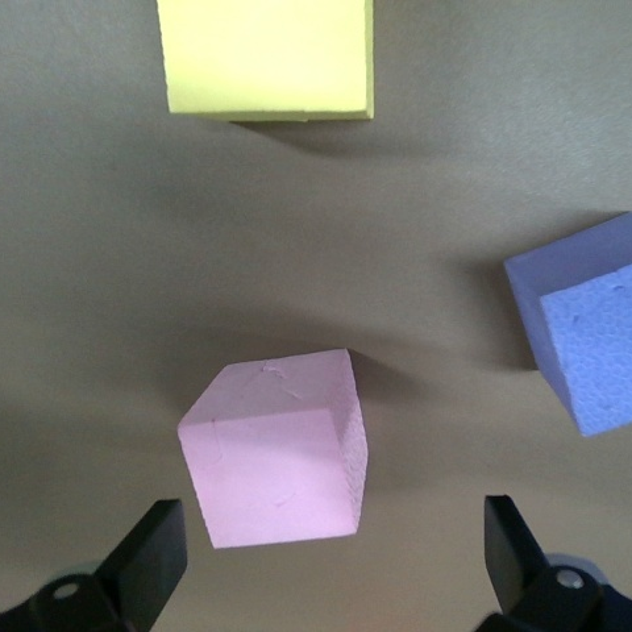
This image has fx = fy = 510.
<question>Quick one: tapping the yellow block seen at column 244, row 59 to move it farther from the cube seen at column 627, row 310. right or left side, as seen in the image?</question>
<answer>Right</answer>
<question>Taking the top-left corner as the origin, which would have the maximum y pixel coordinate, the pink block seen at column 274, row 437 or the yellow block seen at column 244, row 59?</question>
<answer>The pink block</answer>
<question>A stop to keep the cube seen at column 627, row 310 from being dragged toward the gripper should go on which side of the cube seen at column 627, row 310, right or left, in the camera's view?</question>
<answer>Left</answer>
